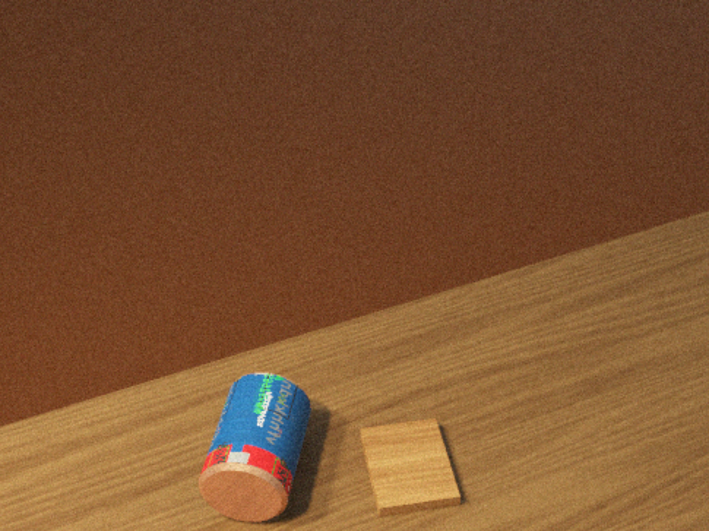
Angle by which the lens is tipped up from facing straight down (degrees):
51°
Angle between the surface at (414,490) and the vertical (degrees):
90°
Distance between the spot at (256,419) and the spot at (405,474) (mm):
138 millimetres
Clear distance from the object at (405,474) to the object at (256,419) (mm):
47 millimetres
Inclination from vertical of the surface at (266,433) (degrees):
68°
